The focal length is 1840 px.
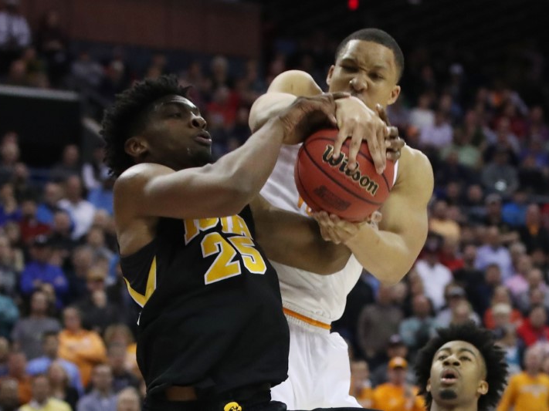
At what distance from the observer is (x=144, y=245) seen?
20.8 ft

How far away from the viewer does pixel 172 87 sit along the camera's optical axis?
272 inches

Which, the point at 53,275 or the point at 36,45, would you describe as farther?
the point at 36,45

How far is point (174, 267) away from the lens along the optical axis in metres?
6.24

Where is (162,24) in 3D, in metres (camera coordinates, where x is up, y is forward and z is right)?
(3.00, 30.44, -1.85)

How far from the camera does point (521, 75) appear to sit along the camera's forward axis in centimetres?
3784

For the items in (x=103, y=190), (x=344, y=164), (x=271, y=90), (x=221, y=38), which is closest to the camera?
(x=344, y=164)

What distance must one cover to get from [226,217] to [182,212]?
14.4 inches

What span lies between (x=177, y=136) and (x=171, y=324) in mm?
797

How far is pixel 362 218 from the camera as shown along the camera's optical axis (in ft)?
22.0

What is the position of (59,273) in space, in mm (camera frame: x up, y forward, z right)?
(-653, 17678, -2072)

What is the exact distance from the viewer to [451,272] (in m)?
21.7

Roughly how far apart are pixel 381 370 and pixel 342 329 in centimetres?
137

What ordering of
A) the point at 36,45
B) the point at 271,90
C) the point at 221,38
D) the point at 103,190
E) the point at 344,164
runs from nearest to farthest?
the point at 344,164, the point at 271,90, the point at 103,190, the point at 36,45, the point at 221,38

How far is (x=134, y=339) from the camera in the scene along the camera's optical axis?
693 inches

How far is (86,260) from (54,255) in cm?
31

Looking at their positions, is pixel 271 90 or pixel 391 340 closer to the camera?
pixel 271 90

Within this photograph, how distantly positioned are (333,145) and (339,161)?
0.07 m

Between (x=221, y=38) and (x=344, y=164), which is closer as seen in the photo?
(x=344, y=164)

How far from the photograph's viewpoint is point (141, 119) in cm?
679

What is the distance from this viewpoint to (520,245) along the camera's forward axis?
2317cm

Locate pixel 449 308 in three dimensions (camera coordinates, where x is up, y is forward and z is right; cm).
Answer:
(-111, 1972, 187)

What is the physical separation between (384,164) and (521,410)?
11.4m
